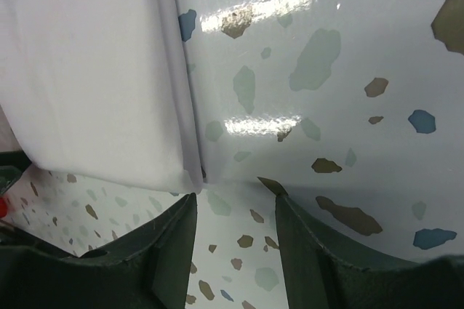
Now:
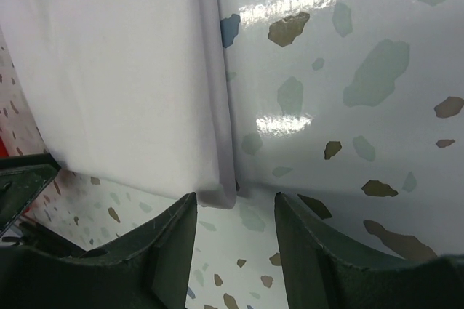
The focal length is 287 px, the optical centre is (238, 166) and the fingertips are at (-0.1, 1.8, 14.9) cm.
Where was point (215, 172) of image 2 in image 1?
[180, 159]
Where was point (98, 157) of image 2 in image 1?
[72, 153]
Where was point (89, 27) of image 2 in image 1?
[57, 25]
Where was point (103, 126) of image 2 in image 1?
[76, 123]
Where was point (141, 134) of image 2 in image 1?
[112, 128]
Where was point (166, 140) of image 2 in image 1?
[135, 131]
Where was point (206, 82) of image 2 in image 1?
[168, 74]
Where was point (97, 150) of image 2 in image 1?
[71, 146]
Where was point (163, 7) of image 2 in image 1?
[125, 4]
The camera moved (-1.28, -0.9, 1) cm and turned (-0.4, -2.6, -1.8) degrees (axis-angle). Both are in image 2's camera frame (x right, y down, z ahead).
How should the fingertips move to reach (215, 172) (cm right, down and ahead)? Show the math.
Same point in image 1: (180, 159)
Lens distortion: small
Without the rotation = (180, 159) rotated by (0.4, 2.6, 1.8) degrees = (194, 155)
Disparity in x = 194 - 215 = -21 px
Pixels from centre = 194 - 238 = -44 px
Depth = (focal length × move right - pixels from centre × move ahead) / disparity = (287 × (-1.28) - (-44) × 1) / (-21) = (-367.36 - (-44)) / (-21) = -323.36 / (-21) = 15.4 cm
Right of the camera = (x - centre x) × depth / focal length = (215 - 238) × 15.4 / 287 = -1.2 cm
Down from the camera = (y - centre y) × depth / focal length = (172 - 166) × 15.4 / 287 = 0.3 cm
From the fingertips = (right, down, depth) - fingertips = (-1.2, 0.3, 15.4) - (-0.1, 1.8, 14.9) = (-1.1, -1.5, 0.5) cm
Between the fingers? maybe
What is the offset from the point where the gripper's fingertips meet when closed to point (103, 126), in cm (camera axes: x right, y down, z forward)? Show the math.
Same point in image 1: (76, 123)
Lens distortion: small
Without the rotation = (76, 123) rotated by (0.4, 2.6, 1.8) degrees = (94, 117)
Disparity in x = 94 - 103 = -9 px, too small to triangulate
Depth by eye ≈ 21.1 cm
Right of the camera = (x - centre x) × depth / focal length = (103 - 238) × 21.1 / 287 = -9.9 cm
Down from the camera = (y - centre y) × depth / focal length = (126 - 166) × 21.1 / 287 = -2.9 cm
From the fingertips = (right, down, depth) - fingertips = (-9.9, -2.9, 21.1) - (-0.1, 1.8, 14.9) = (-9.8, -4.7, 6.2) cm
Between the fingers? no
